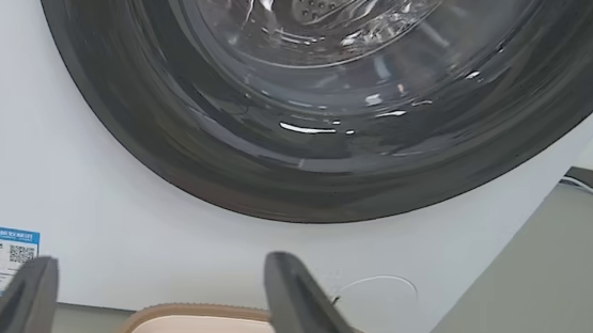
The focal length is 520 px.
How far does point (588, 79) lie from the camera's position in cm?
50.1

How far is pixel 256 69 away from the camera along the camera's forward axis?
0.463 metres

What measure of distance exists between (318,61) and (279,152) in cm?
8.6

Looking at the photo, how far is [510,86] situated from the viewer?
1.678 feet

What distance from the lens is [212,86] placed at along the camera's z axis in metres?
0.442

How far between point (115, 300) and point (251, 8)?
34.9cm

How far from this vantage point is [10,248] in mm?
498

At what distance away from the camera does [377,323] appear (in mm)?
671

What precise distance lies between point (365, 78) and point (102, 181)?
26.0 centimetres

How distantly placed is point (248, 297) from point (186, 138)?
23.7cm

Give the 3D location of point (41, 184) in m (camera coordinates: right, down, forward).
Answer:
(-0.240, 0.014, 0.466)

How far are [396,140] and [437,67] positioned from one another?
7.2 centimetres

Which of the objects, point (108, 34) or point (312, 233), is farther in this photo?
point (312, 233)

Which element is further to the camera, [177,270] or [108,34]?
[177,270]

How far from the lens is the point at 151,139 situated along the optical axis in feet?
1.451

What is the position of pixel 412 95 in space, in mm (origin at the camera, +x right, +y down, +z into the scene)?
(102, -63, 521)

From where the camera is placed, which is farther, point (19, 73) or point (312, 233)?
point (312, 233)

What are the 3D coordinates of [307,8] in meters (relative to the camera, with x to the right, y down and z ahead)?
(0.007, -0.132, 0.469)

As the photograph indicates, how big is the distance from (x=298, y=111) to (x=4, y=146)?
267 millimetres

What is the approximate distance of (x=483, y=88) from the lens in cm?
51.7

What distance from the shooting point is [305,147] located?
1.617 feet
